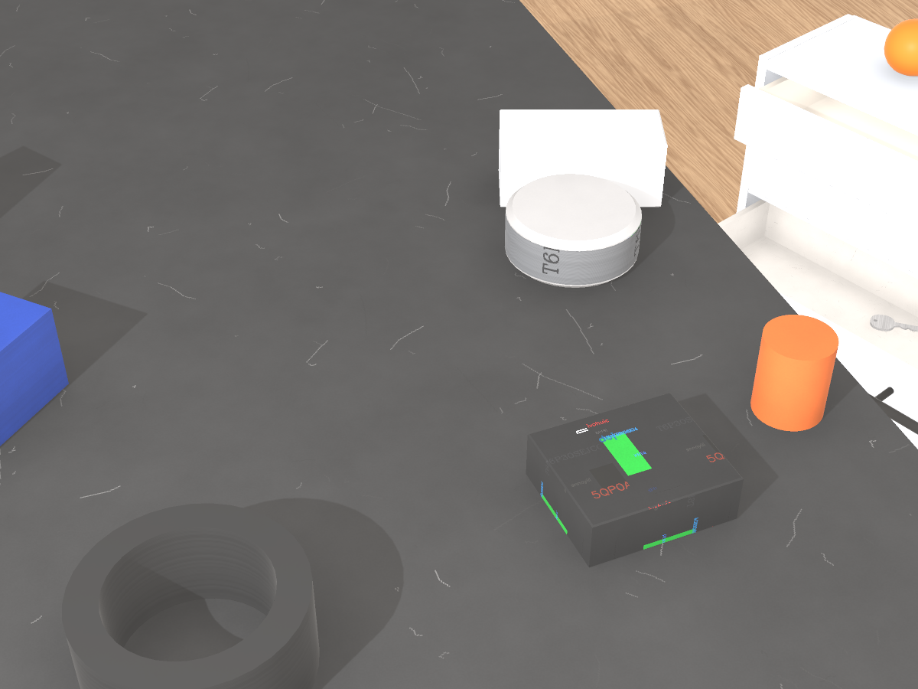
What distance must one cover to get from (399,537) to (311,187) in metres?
0.335

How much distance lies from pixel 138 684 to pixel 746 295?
1.483 feet

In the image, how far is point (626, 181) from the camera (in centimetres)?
90.8

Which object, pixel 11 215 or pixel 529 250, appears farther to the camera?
pixel 11 215

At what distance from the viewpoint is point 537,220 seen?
0.845 meters

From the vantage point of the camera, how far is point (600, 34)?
2.601 metres

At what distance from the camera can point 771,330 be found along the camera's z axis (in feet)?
2.413

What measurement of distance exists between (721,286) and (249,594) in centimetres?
36.5

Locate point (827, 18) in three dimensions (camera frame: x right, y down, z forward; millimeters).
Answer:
(710, -628, 2655)

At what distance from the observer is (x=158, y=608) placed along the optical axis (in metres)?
0.645

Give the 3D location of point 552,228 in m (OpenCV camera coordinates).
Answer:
(0.057, -0.071, 0.838)

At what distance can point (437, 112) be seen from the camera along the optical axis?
1.024 meters

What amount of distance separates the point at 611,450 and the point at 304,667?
0.193 meters

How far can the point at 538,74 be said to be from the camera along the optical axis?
1071mm

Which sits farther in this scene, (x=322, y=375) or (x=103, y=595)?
(x=322, y=375)

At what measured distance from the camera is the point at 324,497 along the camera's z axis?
70.7 centimetres

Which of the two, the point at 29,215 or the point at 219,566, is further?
the point at 29,215

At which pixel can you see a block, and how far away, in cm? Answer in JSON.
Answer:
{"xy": [584, 148], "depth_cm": 89.3}
